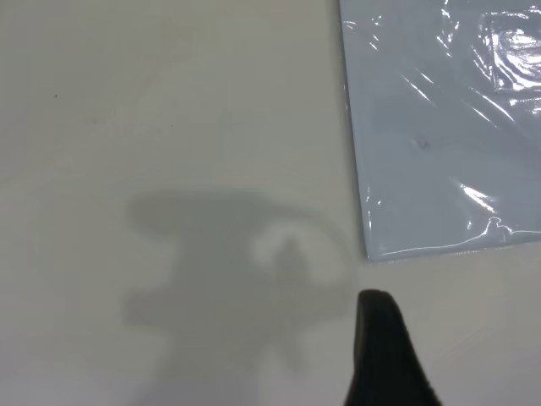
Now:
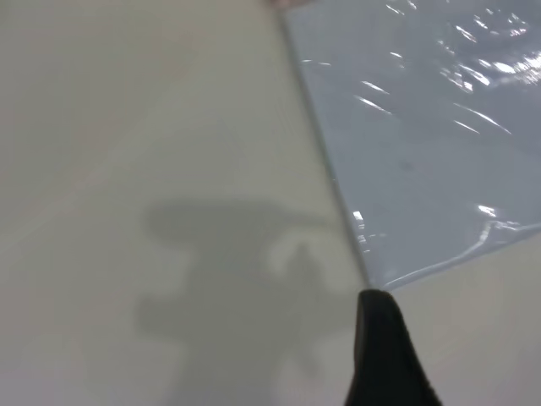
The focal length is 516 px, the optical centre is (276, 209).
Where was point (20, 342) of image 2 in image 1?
[27, 300]
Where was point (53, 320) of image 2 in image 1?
[62, 282]
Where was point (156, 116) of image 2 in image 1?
[182, 92]
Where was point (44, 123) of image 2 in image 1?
[71, 88]
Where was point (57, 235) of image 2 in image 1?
[74, 199]
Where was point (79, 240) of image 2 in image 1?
[95, 206]
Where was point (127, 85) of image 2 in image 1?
[156, 58]
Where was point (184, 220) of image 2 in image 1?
[200, 196]
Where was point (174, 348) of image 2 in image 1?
[178, 320]
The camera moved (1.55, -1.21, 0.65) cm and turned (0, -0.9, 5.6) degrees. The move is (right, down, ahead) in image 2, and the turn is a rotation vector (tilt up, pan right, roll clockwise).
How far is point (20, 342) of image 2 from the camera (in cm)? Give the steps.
In image 1: (27, 300)
Lens distortion: small
Corrected for the turn = (27, 300) rotated by (0, 0.9, -5.6) degrees = (47, 323)
Shift in x = 47 - 20 = 27 px
Pixels from centre = 47 - 276 = -229 px
Depth = (focal length × move right - pixels from centre × move ahead) / shift = (516 × 1.55 - (-229) × 0.65) / 27 = (799.8 - (-148.85)) / 27 = 948.65 / 27 = 35.1 cm
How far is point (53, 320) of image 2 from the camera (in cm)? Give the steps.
In image 1: (62, 282)
Lens distortion: small
Corrected for the turn = (62, 282) rotated by (0, 0.9, -5.6) degrees = (79, 302)
Shift in x = 79 - 53 = 26 px
Pixels from centre = 79 - 276 = -197 px
Depth = (focal length × move right - pixels from centre × move ahead) / shift = (516 × 1.55 - (-197) × 0.65) / 26 = (799.8 - (-128.05)) / 26 = 927.85 / 26 = 35.7 cm
